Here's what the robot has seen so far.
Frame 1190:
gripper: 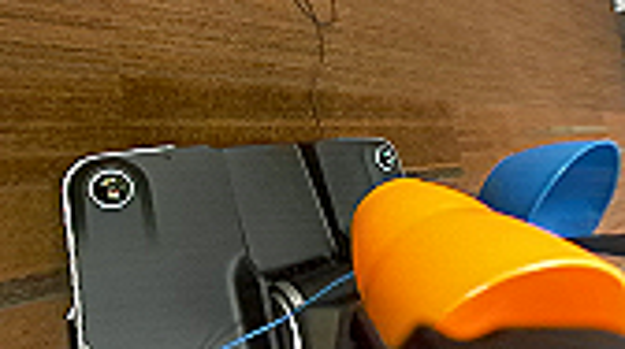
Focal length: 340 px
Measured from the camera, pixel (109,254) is 446 millimeters away.
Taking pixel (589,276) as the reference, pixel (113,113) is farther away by 578 millimeters.
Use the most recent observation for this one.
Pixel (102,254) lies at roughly 442 millimeters from the camera.
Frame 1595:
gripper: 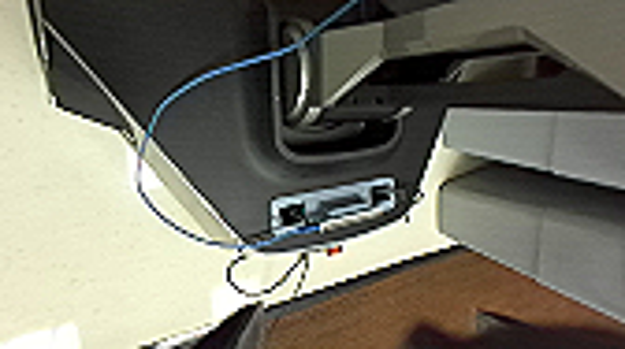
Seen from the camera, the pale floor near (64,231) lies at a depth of 635 millimeters.
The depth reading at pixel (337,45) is 332 millimeters.
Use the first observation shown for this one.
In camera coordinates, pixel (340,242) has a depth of 638 millimeters.
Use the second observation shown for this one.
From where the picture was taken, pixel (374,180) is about 537 millimeters away.
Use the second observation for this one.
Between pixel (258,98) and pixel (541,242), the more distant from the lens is pixel (541,242).
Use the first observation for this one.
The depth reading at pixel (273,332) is 462 millimeters.
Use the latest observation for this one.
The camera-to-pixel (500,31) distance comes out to 213 millimeters.
